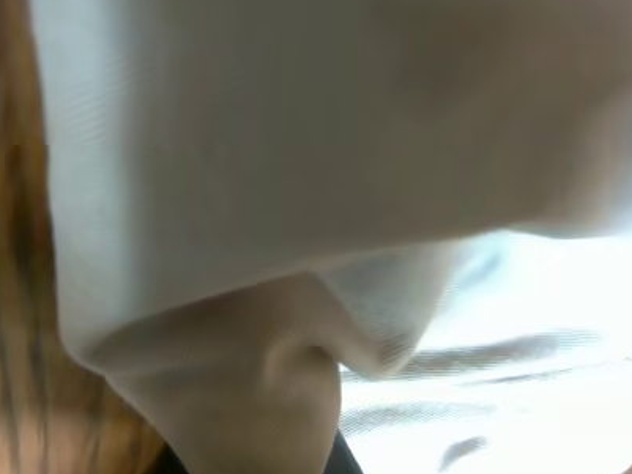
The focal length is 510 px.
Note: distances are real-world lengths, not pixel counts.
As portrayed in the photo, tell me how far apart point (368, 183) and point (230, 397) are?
4.5cm

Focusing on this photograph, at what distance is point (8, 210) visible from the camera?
69 mm

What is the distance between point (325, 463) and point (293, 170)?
45 millimetres

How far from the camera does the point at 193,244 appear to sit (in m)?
0.084

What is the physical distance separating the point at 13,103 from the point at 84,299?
0.033m

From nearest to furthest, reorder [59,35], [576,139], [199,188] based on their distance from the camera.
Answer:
1. [59,35]
2. [199,188]
3. [576,139]

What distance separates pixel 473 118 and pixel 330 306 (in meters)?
0.046

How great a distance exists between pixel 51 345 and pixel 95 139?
0.038 metres

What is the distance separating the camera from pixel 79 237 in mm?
75

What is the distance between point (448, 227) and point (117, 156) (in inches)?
2.78

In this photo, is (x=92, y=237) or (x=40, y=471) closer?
(x=92, y=237)

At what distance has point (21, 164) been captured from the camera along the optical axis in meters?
0.066

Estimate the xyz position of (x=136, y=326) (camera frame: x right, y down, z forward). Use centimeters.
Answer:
(-3.2, 1.6, 8.9)

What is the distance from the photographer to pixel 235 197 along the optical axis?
8.4 cm

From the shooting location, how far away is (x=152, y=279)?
83mm

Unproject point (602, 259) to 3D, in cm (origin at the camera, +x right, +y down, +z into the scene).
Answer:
(7.4, 0.6, 14.1)

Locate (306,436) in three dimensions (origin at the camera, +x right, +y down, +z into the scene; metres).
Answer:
(-0.002, 0.028, 0.072)

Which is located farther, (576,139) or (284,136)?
(576,139)

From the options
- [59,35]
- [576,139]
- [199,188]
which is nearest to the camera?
[59,35]

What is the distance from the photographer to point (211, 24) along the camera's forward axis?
0.224ft

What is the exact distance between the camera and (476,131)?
4.06 inches

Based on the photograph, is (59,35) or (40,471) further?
(40,471)

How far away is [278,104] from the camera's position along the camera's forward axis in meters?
0.079
